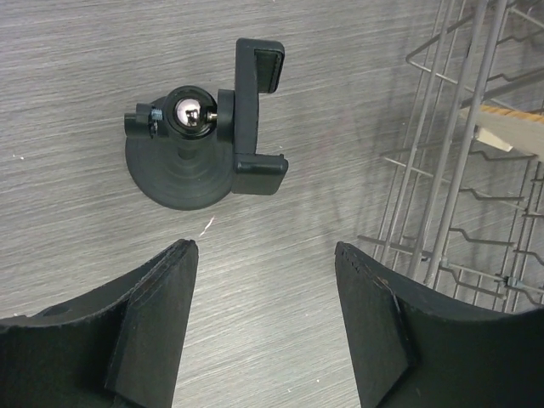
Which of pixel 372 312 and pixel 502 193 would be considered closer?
pixel 372 312

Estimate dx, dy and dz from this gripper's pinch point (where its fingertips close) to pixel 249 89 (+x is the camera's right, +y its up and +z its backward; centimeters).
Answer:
(-0.7, 7.2, -0.5)

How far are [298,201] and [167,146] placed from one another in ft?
0.477

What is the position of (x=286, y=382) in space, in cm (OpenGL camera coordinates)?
(1.5, -19.4, -36.4)

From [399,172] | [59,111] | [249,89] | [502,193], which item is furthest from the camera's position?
[502,193]

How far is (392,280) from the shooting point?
0.097 m

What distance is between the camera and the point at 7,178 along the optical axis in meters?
0.291

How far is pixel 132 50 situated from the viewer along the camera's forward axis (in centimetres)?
31.4

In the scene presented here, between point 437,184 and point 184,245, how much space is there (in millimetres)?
196

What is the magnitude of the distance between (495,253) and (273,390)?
32.4 centimetres

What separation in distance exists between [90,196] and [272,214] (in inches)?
6.93

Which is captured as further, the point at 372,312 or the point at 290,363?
the point at 290,363

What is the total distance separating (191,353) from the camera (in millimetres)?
337

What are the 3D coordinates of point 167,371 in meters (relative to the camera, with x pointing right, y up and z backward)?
(-0.033, -0.053, -0.105)

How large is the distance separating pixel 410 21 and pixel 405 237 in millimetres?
254

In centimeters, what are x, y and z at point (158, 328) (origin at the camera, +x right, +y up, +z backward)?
(-3.3, -3.6, -9.6)

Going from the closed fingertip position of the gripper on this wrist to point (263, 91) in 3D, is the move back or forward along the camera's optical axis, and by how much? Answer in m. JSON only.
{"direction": "forward", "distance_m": 0.042}

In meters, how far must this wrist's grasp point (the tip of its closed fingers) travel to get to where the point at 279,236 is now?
0.208

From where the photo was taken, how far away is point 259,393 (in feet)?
1.168

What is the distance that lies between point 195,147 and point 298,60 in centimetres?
23.0

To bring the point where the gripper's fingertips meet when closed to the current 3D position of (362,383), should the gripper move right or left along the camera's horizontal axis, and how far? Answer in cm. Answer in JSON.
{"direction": "right", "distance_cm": 3.3}

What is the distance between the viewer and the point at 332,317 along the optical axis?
0.375 m

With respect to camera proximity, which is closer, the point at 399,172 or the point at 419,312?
the point at 419,312

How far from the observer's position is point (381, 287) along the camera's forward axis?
0.297ft

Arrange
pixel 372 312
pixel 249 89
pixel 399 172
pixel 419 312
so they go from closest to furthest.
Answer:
pixel 419 312
pixel 372 312
pixel 249 89
pixel 399 172

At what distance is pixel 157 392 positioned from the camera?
9.5 centimetres

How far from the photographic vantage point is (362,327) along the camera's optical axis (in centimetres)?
10.7
